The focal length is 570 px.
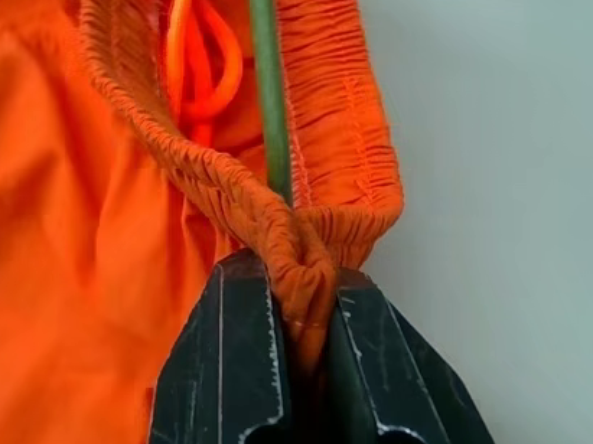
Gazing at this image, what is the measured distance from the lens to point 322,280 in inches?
2.89

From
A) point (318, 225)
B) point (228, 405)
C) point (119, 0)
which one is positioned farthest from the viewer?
point (119, 0)

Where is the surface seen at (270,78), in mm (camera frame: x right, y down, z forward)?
(-5, -28, 113)

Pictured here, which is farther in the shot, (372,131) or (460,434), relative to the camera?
(372,131)

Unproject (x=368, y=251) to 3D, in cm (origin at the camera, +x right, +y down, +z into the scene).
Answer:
(1.3, 0.5, 10.7)

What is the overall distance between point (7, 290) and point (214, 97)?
6.3 cm

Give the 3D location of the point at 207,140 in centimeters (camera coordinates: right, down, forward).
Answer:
(-1.9, -1.8, 12.3)

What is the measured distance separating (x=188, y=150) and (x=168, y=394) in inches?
1.67

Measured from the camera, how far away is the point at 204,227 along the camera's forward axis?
0.117 meters

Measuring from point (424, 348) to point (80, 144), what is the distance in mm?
103

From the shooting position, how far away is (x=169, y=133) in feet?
0.326

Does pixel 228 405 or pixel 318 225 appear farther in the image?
pixel 318 225

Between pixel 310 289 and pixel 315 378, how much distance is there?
12mm

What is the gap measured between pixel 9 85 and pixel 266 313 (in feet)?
0.370

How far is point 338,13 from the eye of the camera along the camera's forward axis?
136 mm

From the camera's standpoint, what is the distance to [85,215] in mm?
128

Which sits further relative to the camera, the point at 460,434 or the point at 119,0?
the point at 119,0

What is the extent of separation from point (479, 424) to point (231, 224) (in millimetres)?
46

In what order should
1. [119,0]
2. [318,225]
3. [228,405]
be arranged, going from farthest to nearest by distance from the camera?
[119,0], [318,225], [228,405]

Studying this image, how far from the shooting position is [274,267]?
0.075 metres

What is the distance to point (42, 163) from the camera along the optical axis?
0.132 m

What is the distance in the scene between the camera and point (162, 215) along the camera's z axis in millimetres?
118

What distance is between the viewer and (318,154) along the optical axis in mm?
124
